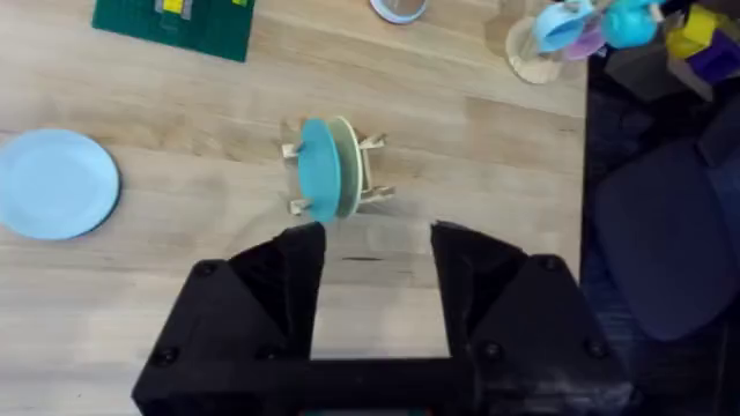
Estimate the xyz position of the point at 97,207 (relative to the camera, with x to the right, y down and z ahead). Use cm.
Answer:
(-29.0, 0.6, 44.1)

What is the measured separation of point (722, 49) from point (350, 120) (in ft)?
5.43

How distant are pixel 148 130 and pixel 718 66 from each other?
1.90 metres

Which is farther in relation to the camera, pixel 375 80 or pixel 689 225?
pixel 689 225

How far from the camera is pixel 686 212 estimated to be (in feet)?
4.01

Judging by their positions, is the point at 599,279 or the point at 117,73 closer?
the point at 117,73

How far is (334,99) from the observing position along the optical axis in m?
0.54

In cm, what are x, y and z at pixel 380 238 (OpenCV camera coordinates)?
(0.7, 4.7, 54.2)

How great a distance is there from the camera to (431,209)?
1.861 feet

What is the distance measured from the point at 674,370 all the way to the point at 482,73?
193.8 centimetres

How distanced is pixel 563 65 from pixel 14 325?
76.7cm

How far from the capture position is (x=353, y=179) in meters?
0.42

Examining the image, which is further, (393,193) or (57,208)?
(393,193)

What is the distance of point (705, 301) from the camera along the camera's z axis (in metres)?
1.22

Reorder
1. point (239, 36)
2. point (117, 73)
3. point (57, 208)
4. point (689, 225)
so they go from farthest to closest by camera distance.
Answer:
point (689, 225) → point (239, 36) → point (117, 73) → point (57, 208)

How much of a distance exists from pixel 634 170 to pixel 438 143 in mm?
888

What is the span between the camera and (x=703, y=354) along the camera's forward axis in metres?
1.92

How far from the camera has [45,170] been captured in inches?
17.00

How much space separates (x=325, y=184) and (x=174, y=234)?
182 mm

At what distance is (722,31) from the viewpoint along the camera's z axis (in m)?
1.53

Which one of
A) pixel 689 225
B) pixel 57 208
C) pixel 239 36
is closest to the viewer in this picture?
pixel 57 208

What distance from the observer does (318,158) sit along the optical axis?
44.7cm

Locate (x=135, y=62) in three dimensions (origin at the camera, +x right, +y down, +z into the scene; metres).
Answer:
(-0.266, -0.155, 0.470)
